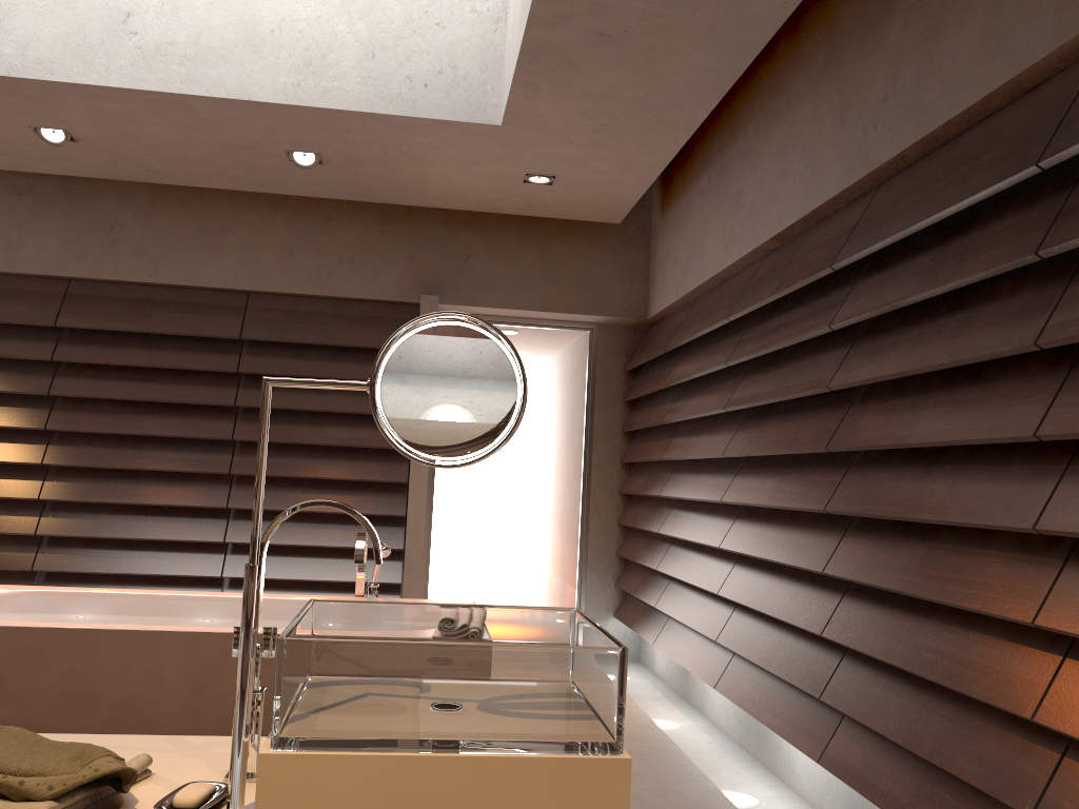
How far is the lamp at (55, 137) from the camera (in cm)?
437.3
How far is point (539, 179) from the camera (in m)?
4.641
